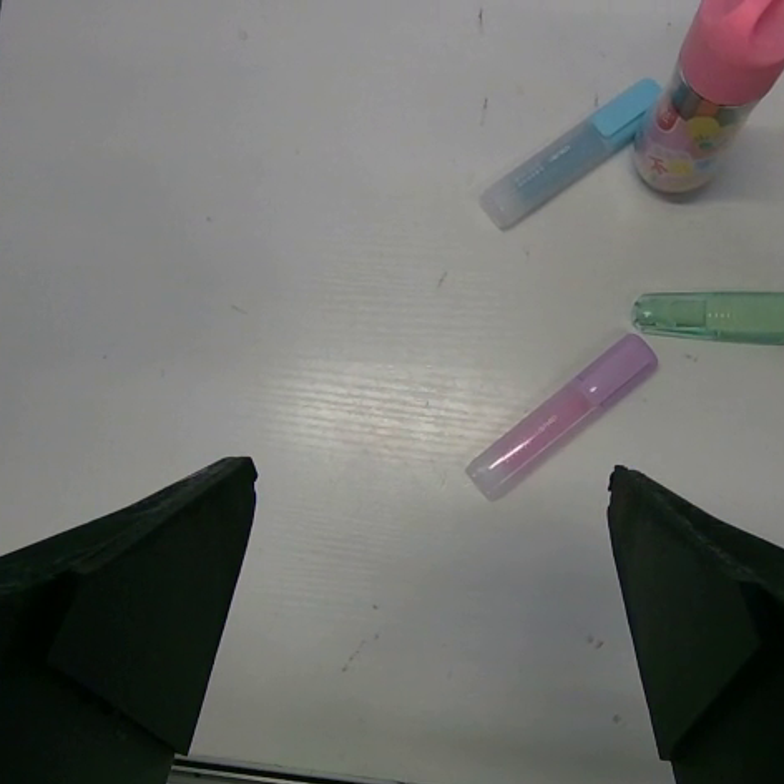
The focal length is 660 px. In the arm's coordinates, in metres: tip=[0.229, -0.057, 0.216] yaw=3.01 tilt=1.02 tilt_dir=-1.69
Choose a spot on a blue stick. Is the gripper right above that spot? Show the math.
Blue stick: pixel (570, 150)
Spot straight below the gripper: (453, 485)
Error right in the image ~ 0.064 m
Error up in the image ~ 0.183 m
Image right, in the arm's axes = (cos(yaw), sin(yaw)) = (cos(3.01), sin(3.01)) = (-0.991, 0.131)
Image up, in the arm's axes = (-sin(yaw), cos(yaw)) = (-0.131, -0.991)
Move = error right * image right + error up * image up = 0.064 * (-0.991, 0.131) + 0.183 * (-0.131, -0.991) = (-0.087, -0.173) m
Target = tip + move = (0.229, -0.057) + (-0.087, -0.173) = (0.142, -0.230) m
Length of the move = sqrt((-0.087)**2 + (-0.173)**2) = 0.194 m
Lined up (within 0.02 m)? 0.194 >= 0.02, so no
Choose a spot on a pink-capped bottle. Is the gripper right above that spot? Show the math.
Pink-capped bottle: pixel (718, 92)
Spot straight below the gripper: (453, 485)
Error right in the image ~ 0.111 m
Error up in the image ~ 0.161 m
Image right, in the arm's axes = (cos(yaw), sin(yaw)) = (cos(3.01), sin(3.01)) = (-0.991, 0.131)
Image up, in the arm's axes = (-sin(yaw), cos(yaw)) = (-0.131, -0.991)
Move = error right * image right + error up * image up = 0.111 * (-0.991, 0.131) + 0.161 * (-0.131, -0.991) = (-0.131, -0.145) m
Target = tip + move = (0.229, -0.057) + (-0.131, -0.145) = (0.098, -0.202) m
Length of the move = sqrt((-0.131)**2 + (-0.145)**2) = 0.195 m
Lined up (within 0.02 m)? 0.195 >= 0.02, so no
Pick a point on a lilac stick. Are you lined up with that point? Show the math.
Lilac stick: pixel (560, 432)
Spot straight below the gripper: (453, 485)
Error right in the image ~ 0.057 m
Error up in the image ~ 0.029 m
Image right, in the arm's axes = (cos(yaw), sin(yaw)) = (cos(3.01), sin(3.01)) = (-0.991, 0.131)
Image up, in the arm's axes = (-sin(yaw), cos(yaw)) = (-0.131, -0.991)
Move = error right * image right + error up * image up = 0.057 * (-0.991, 0.131) + 0.029 * (-0.131, -0.991) = (-0.060, -0.021) m
Target = tip + move = (0.229, -0.057) + (-0.060, -0.021) = (0.169, -0.078) m
Length of the move = sqrt((-0.060)**2 + (-0.021)**2) = 0.064 m
Lined up (within 0.02 m)? 0.064 >= 0.02, so no
